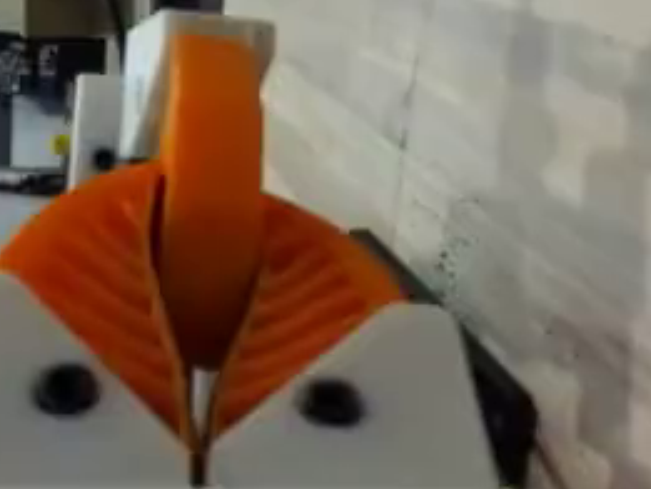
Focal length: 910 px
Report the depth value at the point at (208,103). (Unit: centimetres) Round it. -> 19 centimetres.
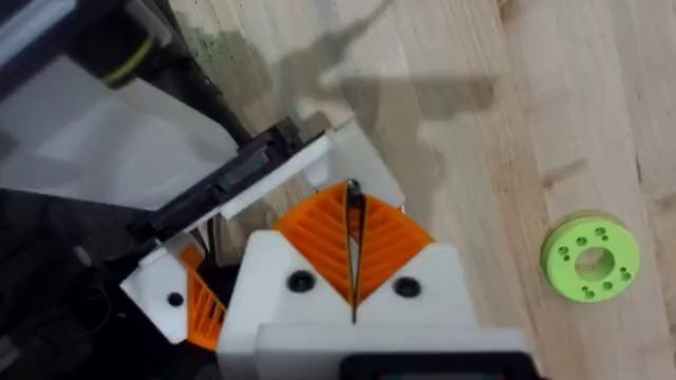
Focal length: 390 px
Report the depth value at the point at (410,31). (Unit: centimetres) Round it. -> 36 centimetres.
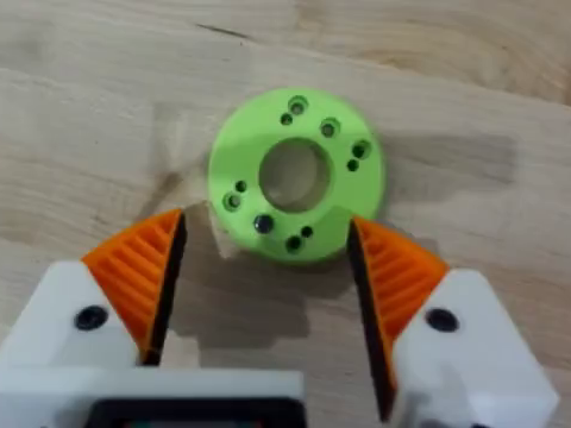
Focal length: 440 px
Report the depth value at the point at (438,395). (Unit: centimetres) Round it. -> 10 centimetres.
